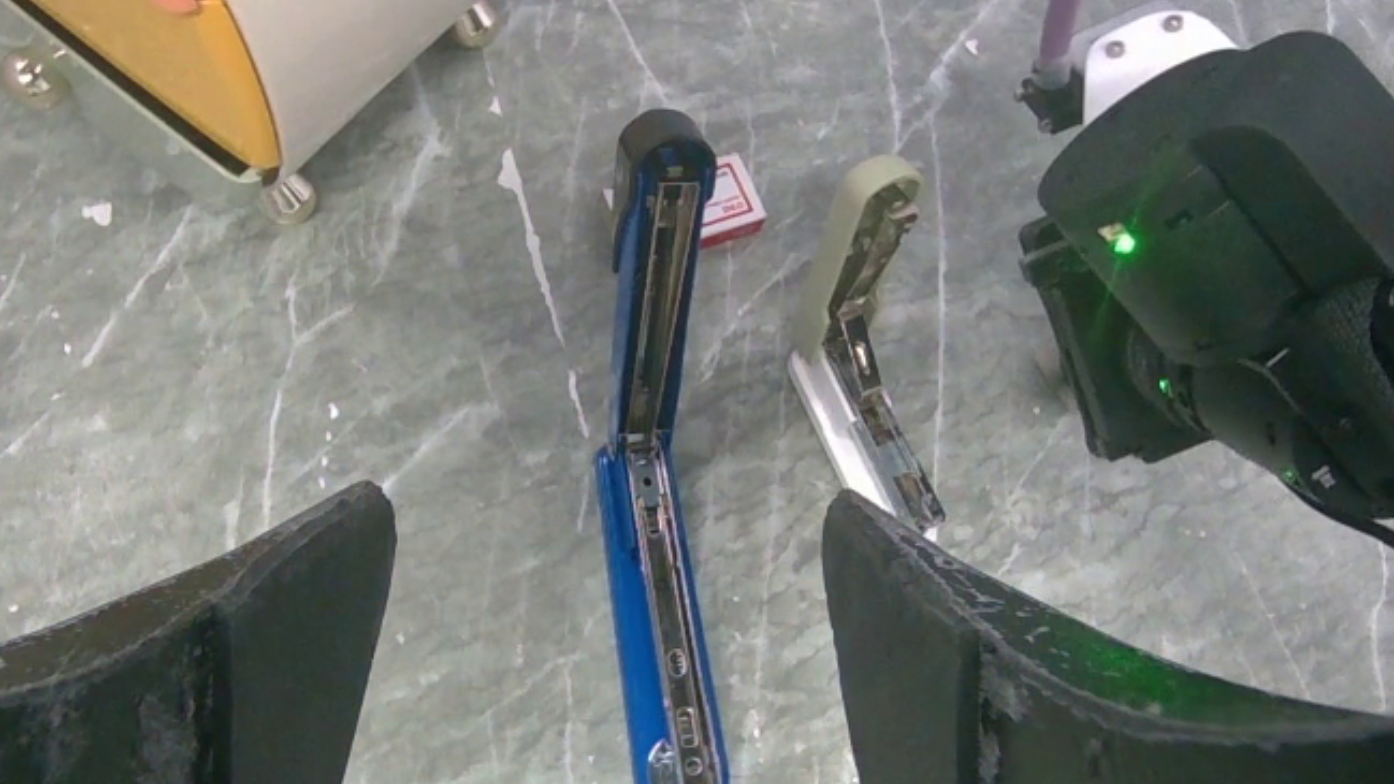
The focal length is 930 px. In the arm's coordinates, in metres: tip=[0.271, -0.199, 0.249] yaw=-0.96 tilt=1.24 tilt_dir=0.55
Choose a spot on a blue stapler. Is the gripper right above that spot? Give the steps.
Blue stapler: pixel (666, 155)
Spot straight below the gripper: (526, 642)
Error right in the picture: about 0.027 m
Error up in the picture: about 0.128 m
Picture right, in the arm's axes = (cos(yaw), sin(yaw)) = (cos(-0.96), sin(-0.96)) = (0.574, -0.819)
Picture up, in the arm's axes = (-sin(yaw), cos(yaw)) = (0.819, 0.574)
Move = error right * picture right + error up * picture up = 0.027 * (0.574, -0.819) + 0.128 * (0.819, 0.574) = (0.120, 0.051) m
Target = tip + move = (0.271, -0.199) + (0.120, 0.051) = (0.391, -0.148) m
Length of the move = sqrt(0.120^2 + 0.051^2) = 0.130 m
Lined up (within 0.02 m)? 0.130 >= 0.02, so no
